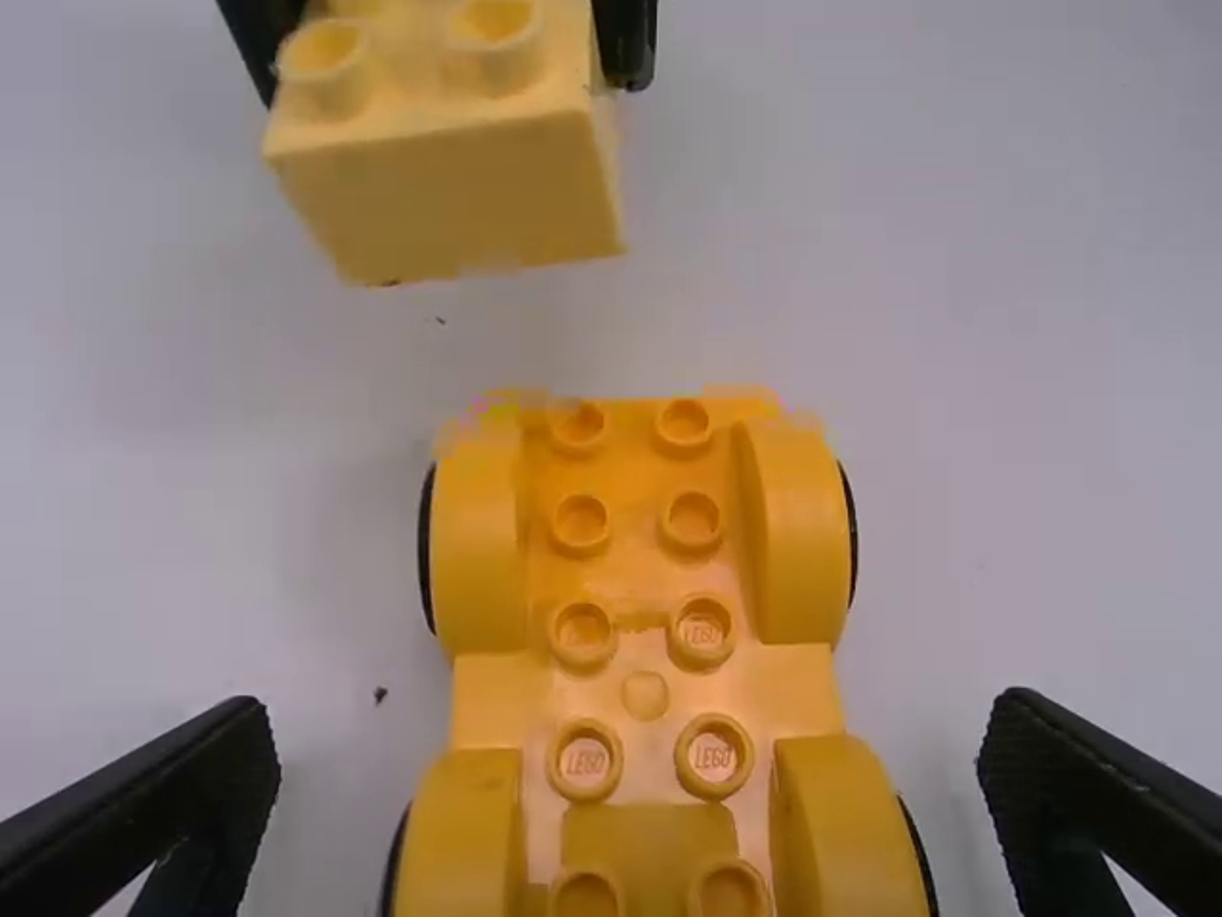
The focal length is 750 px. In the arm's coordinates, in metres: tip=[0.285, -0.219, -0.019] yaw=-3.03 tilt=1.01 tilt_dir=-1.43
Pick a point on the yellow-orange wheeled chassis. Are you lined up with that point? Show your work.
Yellow-orange wheeled chassis: pixel (644, 660)
Spot straight below the gripper: (631, 736)
Gap right in the image: about 0.002 m
Gap up in the image: about 0.009 m
Image right, in the arm's axes = (cos(yaw), sin(yaw)) = (cos(-3.03), sin(-3.03)) = (-0.994, -0.111)
Image up, in the arm's axes = (-sin(yaw), cos(yaw)) = (0.111, -0.994)
Move = gap right * image right + gap up * image up = 0.002 * (-0.994, -0.111) + 0.009 * (0.111, -0.994) = (-0.001, -0.009) m
Target = tip + move = (0.285, -0.219) + (-0.001, -0.009) = (0.284, -0.228) m
Length of the move = sqrt((-0.001)^2 + (-0.009)^2) = 0.009 m
Lined up (within 0.02 m)? 0.009 < 0.02, so yes
